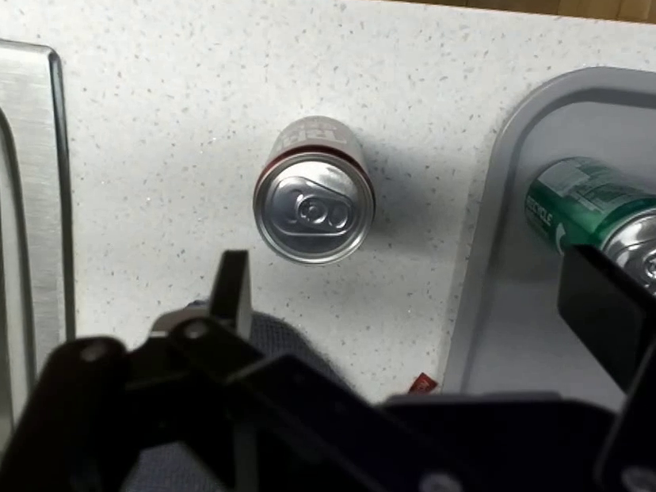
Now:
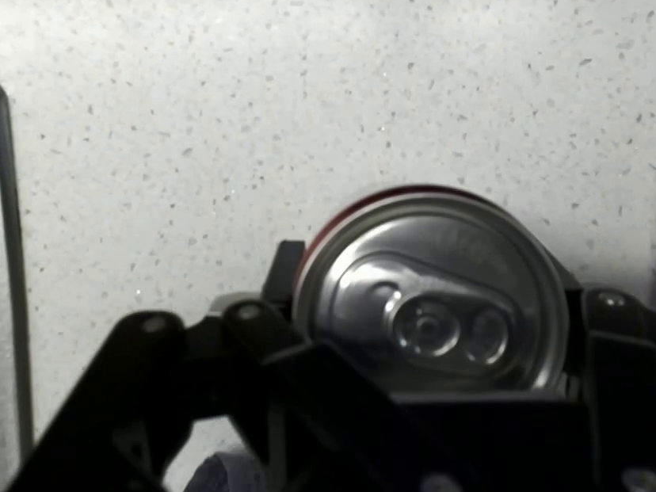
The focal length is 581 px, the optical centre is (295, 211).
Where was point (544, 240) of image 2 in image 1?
[407, 186]
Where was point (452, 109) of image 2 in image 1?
[359, 99]
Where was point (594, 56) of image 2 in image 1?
[449, 75]
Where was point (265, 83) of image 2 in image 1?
[240, 69]
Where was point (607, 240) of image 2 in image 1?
[443, 189]
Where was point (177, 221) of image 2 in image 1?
[176, 154]
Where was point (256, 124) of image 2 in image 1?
[232, 96]
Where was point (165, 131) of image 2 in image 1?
[171, 94]
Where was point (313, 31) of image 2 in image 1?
[274, 38]
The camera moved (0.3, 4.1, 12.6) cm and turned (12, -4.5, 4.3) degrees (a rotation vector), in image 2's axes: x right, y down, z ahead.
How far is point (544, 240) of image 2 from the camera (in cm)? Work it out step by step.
Match in image 1: (407, 186)
Lens distortion: small
With the camera's turn undone = (407, 186) rotated by (-12, 4.5, -4.3) degrees = (459, 299)
Shift in x = 459 - 544 = -85 px
Pixels from centre = 459 - 295 = 164 px
Depth = (focal length × move right - pixels from centre × move ahead) / shift = (581 × 0.3 - 164 × 12.6) / (-85) = (174.3 - 2066.4) / (-85) = -1892.1 / (-85) = 22.3 cm
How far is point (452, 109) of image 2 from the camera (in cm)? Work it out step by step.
Match in image 1: (359, 99)
Lens distortion: small
With the camera's turn undone = (359, 99) rotated by (-12, 4.5, -4.3) degrees = (400, 215)
Shift in y = 215 - 109 = 106 px
Pixels from centre = 215 - 211 = 4 px
Depth = (focal length × move down - pixels from centre × move ahead) / shift = (581 × 4.1 - 4 × 12.6) / 106 = (2382.1 - 50.4) / 106 = 2331.7 / 106 = 22.0 cm
